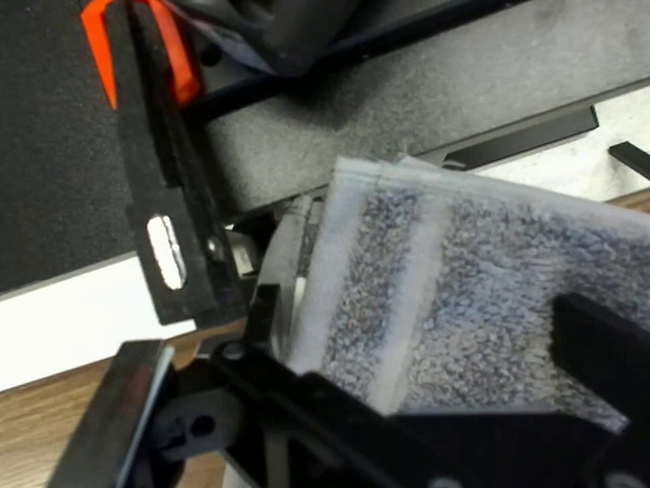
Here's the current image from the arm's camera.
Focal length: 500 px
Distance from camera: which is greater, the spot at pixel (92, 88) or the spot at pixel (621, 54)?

The spot at pixel (92, 88).

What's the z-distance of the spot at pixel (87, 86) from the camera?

It's 0.199 metres away.

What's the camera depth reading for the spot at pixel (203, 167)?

0.196 metres, roughly.

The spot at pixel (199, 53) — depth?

It's about 0.190 metres away.

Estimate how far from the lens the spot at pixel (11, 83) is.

About 0.204 metres from the camera.

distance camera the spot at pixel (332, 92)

That's 0.188 metres.

